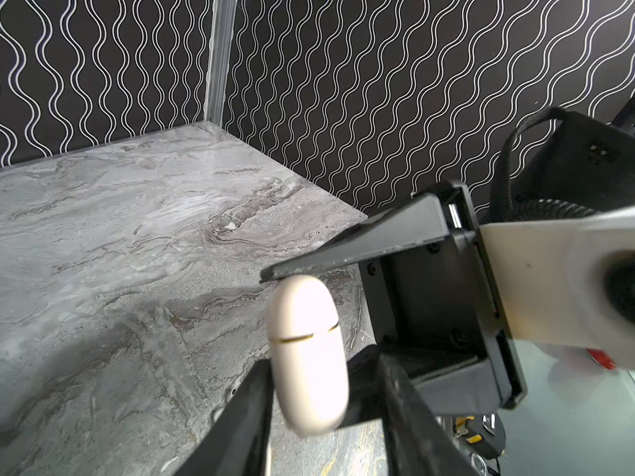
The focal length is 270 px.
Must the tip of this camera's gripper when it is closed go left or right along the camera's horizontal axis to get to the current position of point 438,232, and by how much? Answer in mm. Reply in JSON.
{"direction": "right", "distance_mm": 52}

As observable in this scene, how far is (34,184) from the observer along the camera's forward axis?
1.428ft

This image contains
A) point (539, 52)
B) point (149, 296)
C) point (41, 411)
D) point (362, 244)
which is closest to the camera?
point (362, 244)

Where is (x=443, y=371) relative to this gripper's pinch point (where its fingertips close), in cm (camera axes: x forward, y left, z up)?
(0.9, -4.6, -0.3)

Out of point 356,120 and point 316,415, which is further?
point 356,120

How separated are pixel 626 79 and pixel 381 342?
2.158 feet

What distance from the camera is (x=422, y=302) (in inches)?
5.41

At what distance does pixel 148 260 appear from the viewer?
16.21 inches

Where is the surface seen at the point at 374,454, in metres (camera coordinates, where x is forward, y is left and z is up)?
(0.338, -0.071, -0.248)

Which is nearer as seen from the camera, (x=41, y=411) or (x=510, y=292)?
(x=510, y=292)

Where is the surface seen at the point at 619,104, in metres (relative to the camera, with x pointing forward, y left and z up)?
(0.446, -0.548, 0.226)

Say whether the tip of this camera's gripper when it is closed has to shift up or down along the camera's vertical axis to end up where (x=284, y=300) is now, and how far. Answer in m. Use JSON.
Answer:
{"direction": "up", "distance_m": 0.028}

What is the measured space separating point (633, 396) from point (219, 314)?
881 mm

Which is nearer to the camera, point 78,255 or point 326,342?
point 326,342

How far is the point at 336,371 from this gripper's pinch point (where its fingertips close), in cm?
2.1

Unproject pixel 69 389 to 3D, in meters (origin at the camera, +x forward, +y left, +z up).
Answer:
(0.287, 0.248, -0.142)

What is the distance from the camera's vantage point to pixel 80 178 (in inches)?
18.73

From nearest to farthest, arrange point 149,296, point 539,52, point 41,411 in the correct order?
point 41,411
point 149,296
point 539,52

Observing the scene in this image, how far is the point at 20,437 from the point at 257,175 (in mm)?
534

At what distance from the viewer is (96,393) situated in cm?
29.2

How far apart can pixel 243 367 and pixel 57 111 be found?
1.787 feet

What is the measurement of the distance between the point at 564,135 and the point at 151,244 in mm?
498

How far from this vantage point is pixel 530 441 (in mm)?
418

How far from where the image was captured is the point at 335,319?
83mm

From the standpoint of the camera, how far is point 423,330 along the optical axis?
0.14 meters

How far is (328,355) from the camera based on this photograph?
7.7 centimetres

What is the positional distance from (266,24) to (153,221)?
0.53 m
